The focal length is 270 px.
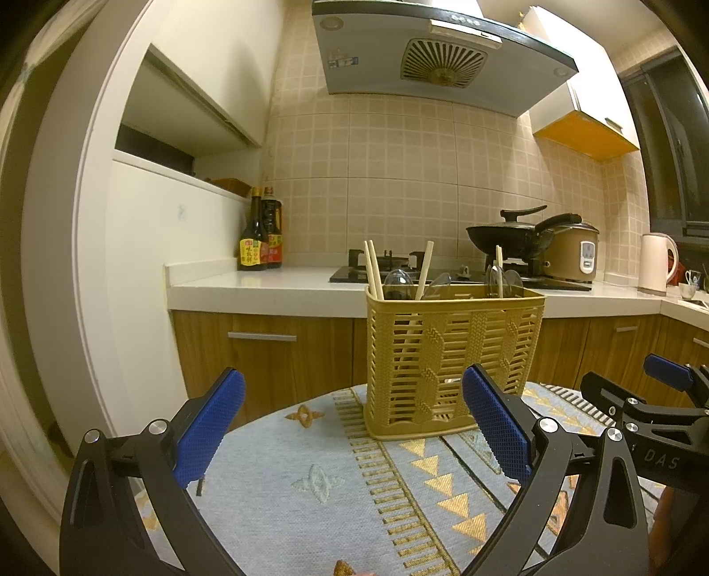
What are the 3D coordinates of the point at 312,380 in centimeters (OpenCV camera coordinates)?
(-8.3, 17.0, 51.6)

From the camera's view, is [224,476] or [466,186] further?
[466,186]

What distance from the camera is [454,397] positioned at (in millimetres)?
240

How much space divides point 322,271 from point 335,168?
0.475 metres

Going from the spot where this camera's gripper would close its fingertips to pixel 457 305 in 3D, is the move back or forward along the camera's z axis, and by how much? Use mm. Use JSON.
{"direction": "forward", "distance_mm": 88}

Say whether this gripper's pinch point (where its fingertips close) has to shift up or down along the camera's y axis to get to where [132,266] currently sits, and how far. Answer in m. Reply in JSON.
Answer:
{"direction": "up", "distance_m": 0.084}

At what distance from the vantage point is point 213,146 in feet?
2.896

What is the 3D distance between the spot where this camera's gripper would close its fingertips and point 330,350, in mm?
380

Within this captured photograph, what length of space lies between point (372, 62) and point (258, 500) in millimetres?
1170

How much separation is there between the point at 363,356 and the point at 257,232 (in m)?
0.538

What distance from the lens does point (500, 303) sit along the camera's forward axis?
0.221 m

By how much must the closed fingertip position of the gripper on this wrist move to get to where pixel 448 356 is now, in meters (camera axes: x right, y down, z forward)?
(0.085, 0.021, 0.099)

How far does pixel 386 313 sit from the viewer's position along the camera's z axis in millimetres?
219

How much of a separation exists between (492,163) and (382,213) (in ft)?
1.829

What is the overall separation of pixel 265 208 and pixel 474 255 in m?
0.837

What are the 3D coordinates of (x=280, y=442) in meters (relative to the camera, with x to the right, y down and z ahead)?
(-0.074, 0.149, 0.237)

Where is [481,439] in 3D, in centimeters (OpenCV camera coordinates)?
(13.2, 15.0, 23.1)

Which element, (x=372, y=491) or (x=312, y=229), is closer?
(x=372, y=491)

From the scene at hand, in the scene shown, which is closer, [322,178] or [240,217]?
[240,217]

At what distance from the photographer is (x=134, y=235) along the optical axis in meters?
0.368

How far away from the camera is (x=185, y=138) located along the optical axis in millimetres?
749

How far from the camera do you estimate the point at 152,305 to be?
43.5 cm

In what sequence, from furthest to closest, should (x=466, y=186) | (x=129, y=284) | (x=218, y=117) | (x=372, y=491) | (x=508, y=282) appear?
1. (x=466, y=186)
2. (x=218, y=117)
3. (x=129, y=284)
4. (x=508, y=282)
5. (x=372, y=491)

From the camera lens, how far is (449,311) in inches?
8.61

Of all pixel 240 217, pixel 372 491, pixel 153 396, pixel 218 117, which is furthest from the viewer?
pixel 240 217

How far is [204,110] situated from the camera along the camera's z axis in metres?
0.586

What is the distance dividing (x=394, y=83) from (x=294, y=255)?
83.8 centimetres
